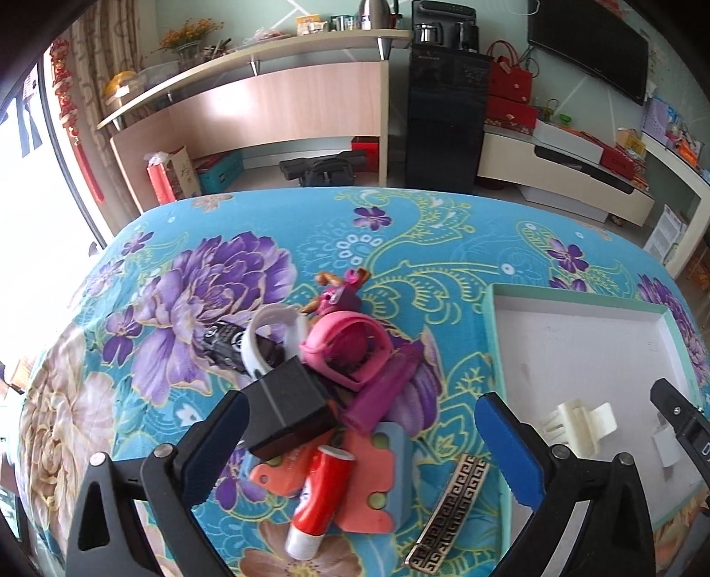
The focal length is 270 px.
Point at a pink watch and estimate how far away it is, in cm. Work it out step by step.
Pixel: (349, 347)
Edges: (326, 377), (369, 316)
Size in the image = √((369 - 326)² + (377 - 316)²) = 75 px
Physical size ≈ 4.6 cm
Depth = focal length × physical size / size in the image = 270 × 4.6 / 75 = 16.6 cm
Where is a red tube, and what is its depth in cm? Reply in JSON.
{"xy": [331, 465], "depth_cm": 12.4}
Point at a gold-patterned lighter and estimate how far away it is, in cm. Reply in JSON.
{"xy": [437, 537], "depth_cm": 11.0}
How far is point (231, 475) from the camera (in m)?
0.143
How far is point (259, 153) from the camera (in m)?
1.377
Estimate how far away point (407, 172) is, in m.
1.100
